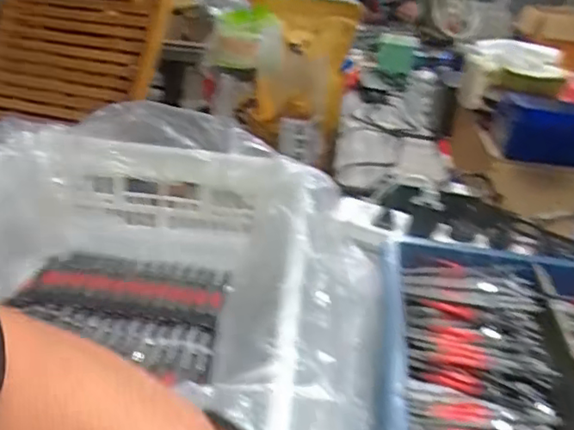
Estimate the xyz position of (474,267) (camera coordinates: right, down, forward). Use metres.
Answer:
(0.170, 0.048, 0.562)

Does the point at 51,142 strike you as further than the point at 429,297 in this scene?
Yes

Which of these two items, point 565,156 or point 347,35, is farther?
point 347,35

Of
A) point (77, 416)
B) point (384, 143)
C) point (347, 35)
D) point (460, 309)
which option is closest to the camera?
point (77, 416)

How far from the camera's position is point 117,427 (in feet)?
0.638

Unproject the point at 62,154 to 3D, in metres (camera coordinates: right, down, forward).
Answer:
(-0.255, -0.069, 0.690)

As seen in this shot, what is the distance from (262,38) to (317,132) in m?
0.218

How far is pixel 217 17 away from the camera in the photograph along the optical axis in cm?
121.5

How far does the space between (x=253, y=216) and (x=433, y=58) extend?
96.3 cm

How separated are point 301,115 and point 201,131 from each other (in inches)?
17.95

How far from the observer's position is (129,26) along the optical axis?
1536mm

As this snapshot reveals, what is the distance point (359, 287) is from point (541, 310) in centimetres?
16.1

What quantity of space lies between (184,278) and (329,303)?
0.313 meters

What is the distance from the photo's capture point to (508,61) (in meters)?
0.910

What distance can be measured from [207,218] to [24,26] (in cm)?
112.0

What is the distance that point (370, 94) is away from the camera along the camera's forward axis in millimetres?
1322

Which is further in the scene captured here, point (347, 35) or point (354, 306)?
point (347, 35)

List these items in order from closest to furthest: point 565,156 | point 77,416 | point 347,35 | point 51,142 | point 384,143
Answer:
point 77,416, point 51,142, point 565,156, point 384,143, point 347,35

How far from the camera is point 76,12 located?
1.532 meters

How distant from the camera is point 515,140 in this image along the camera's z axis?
76.5cm

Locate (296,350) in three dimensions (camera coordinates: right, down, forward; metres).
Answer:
(0.006, 0.085, 0.386)

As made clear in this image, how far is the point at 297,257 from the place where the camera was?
485 millimetres

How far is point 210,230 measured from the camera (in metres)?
0.748
